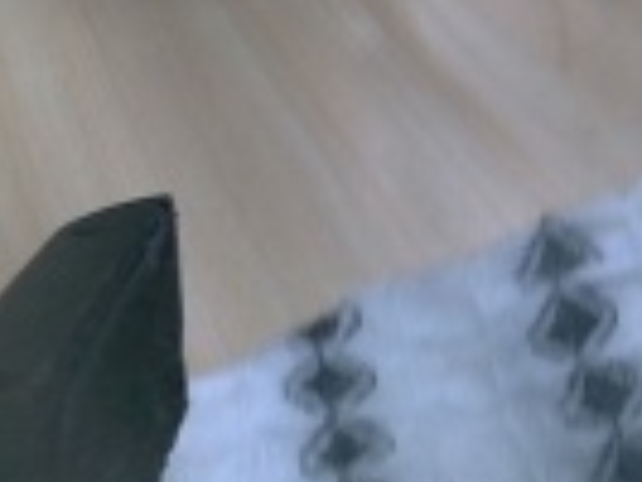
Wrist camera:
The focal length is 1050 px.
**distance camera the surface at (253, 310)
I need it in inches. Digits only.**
7.1

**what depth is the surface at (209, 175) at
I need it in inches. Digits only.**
7.6

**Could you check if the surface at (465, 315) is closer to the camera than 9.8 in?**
Yes.

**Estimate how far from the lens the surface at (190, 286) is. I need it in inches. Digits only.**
7.2

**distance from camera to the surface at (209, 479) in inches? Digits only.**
6.6

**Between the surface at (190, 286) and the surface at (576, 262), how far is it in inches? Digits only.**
2.6

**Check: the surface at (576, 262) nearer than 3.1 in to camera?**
No.

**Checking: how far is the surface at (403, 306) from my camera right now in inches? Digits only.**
6.9

